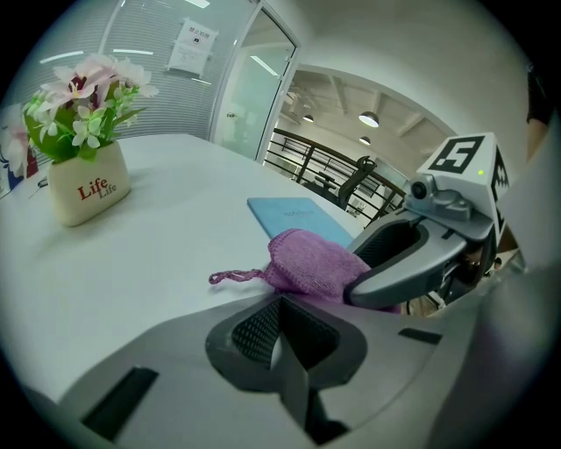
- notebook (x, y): (293, 215)
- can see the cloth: Yes.
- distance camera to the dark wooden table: Can't see any dark wooden table.
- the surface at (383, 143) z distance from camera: 131 inches.
